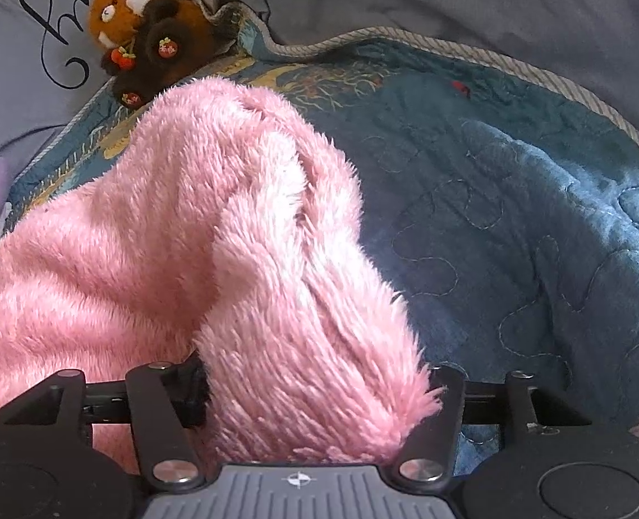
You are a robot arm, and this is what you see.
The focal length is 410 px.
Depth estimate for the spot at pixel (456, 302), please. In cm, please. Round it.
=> 16 cm
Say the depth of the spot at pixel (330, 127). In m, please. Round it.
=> 0.26 m
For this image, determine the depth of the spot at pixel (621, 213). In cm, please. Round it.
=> 15 cm
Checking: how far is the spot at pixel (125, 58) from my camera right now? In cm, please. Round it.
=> 49 cm
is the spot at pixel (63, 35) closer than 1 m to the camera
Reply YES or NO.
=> YES
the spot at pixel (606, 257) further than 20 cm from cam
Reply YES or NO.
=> NO
